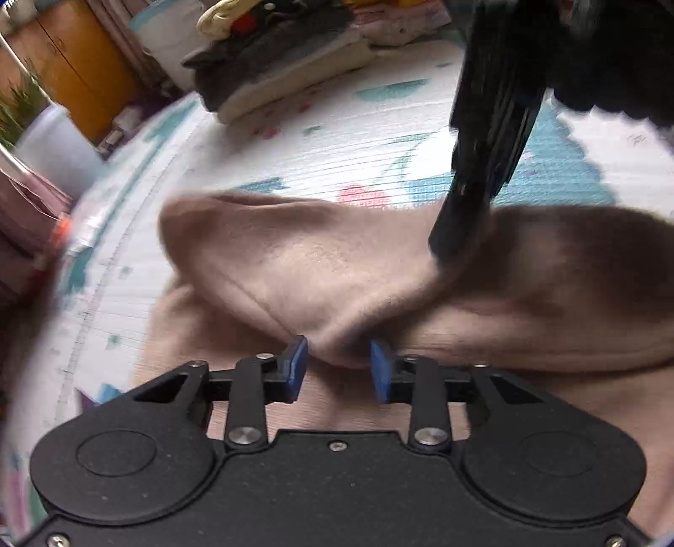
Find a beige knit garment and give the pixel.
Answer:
(320, 269)

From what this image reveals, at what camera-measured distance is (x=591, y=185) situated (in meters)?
0.173

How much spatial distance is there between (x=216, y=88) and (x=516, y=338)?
48.2cm

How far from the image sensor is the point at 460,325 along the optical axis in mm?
132

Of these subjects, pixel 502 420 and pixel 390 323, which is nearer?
pixel 502 420

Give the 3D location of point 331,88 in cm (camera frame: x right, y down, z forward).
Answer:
(-1.1, -27.9, 42.0)

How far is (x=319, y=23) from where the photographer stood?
14.31 inches

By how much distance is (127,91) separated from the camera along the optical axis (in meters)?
1.224

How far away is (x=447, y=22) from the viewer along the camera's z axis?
0.450 metres

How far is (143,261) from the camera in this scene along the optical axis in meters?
0.356

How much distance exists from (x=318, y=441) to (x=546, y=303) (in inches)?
5.14

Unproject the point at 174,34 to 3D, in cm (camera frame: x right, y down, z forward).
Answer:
(-67.9, -98.1, 87.9)

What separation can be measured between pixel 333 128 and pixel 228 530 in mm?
370

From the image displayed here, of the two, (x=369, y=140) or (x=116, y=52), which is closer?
(x=369, y=140)

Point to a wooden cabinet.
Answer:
[80, 63]

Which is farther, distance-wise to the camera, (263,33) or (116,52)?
(116,52)

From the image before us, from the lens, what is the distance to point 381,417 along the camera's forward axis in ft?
0.471

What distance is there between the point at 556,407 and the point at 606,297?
99mm

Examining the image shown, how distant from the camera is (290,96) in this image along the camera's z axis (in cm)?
46.8

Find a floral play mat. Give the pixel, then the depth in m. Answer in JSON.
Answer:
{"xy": [329, 139], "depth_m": 0.330}
